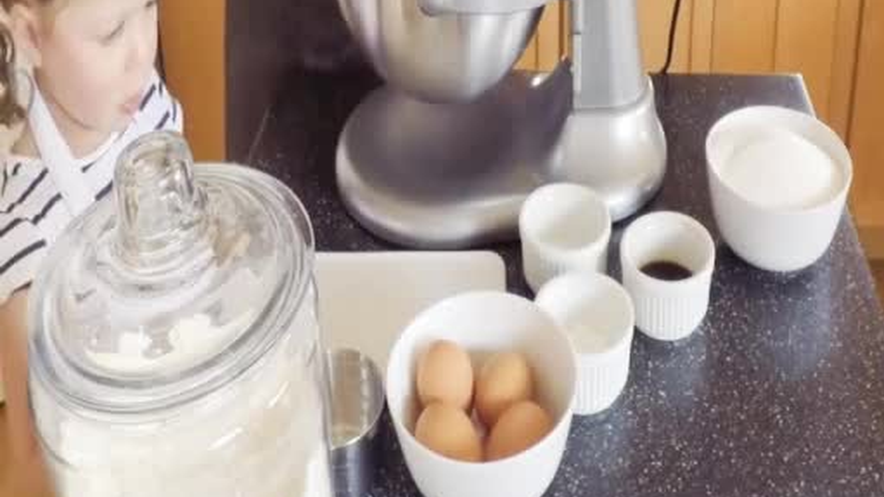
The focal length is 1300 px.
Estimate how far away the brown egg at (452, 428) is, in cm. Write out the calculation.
Endpoints: (413, 434), (480, 434)
True span ~ 3.5 cm
Apparent span = 480 - 413 = 67 px
Depth = focal length * true span / apparent span = 1300 * 3.5 / 67 = 67.9 cm
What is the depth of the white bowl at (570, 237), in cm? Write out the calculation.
Endpoints: (537, 188), (537, 292)
True span ~ 7.1 cm
Apparent span = 292 - 188 = 104 px
Depth = focal length * true span / apparent span = 1300 * 7.1 / 104 = 88.8 cm
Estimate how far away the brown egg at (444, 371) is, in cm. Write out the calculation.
Endpoints: (445, 340), (445, 404)
True span ~ 3.4 cm
Apparent span = 404 - 340 = 64 px
Depth = focal length * true span / apparent span = 1300 * 3.4 / 64 = 69.1 cm
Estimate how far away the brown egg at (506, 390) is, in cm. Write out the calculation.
Endpoints: (487, 354), (487, 430)
True span ~ 4.2 cm
Apparent span = 430 - 354 = 76 px
Depth = focal length * true span / apparent span = 1300 * 4.2 / 76 = 71.8 cm
